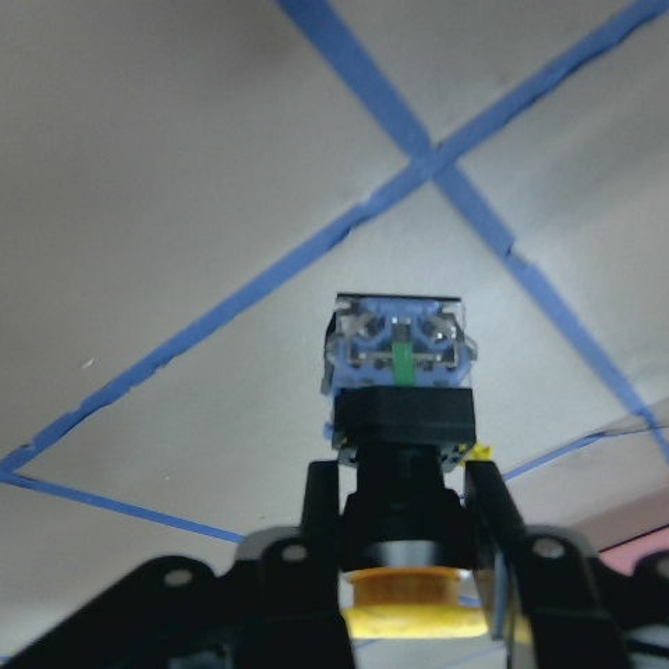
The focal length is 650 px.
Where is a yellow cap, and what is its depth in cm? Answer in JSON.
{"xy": [403, 602], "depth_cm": 13.2}
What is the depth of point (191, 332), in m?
0.25
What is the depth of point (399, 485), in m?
0.14
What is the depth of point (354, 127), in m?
0.19
